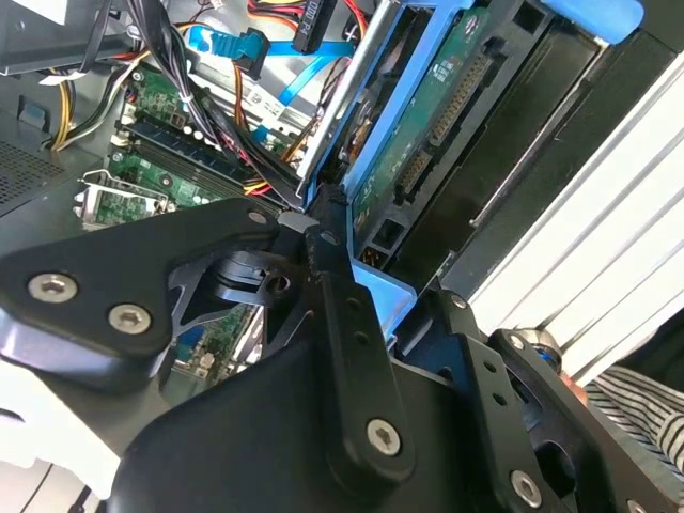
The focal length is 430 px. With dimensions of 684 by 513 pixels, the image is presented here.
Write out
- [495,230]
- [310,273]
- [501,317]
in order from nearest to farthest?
1. [310,273]
2. [495,230]
3. [501,317]

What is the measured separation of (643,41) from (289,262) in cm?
15.2

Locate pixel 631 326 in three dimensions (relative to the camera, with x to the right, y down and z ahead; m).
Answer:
(0.297, 0.073, 0.427)

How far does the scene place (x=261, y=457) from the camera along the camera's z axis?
0.193 feet

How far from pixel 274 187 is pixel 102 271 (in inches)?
8.34

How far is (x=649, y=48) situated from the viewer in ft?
0.499

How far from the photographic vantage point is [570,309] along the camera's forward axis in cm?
42.3

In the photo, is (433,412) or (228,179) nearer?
(433,412)

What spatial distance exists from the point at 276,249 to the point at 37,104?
1.150 feet

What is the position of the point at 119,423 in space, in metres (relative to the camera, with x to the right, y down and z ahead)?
(-0.032, 0.025, 0.061)

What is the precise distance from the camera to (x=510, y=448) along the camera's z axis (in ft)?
0.237

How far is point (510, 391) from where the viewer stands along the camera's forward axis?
87 millimetres

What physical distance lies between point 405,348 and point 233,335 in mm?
347

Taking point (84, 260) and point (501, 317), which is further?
point (501, 317)

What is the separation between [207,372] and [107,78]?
0.285 m

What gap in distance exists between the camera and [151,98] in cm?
32.9

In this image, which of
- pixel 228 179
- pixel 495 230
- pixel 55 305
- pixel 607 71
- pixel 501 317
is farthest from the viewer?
pixel 501 317

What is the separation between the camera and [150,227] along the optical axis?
0.087m

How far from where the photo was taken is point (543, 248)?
391 millimetres

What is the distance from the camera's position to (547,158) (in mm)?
175

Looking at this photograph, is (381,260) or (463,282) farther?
(463,282)

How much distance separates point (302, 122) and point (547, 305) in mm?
296

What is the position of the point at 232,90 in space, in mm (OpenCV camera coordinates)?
(-84, -129, 332)
